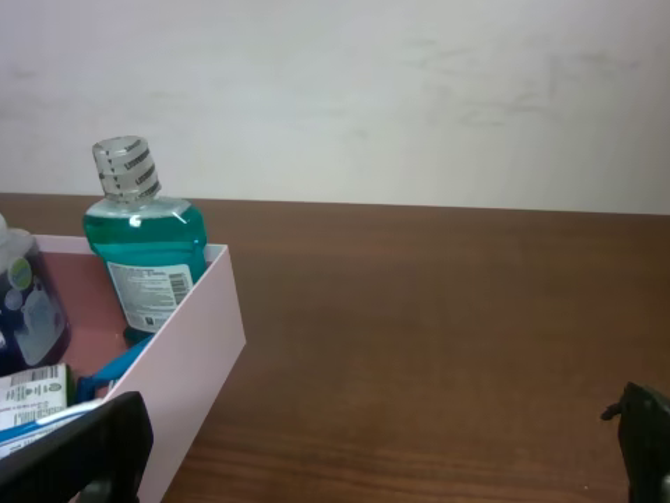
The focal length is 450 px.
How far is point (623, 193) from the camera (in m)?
0.581
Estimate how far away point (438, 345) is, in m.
0.371
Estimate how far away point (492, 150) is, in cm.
57.6
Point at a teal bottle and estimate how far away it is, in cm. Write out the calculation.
Pixel: (141, 259)
Edges: (95, 252), (198, 210)
Size in pixels = sqrt((198 - 95)**2 + (252 - 210)**2) = 111 px
True size ~ 7.3 cm
Depth = focal length * true size / size in pixels = 450 * 7.3 / 111 = 29.6 cm
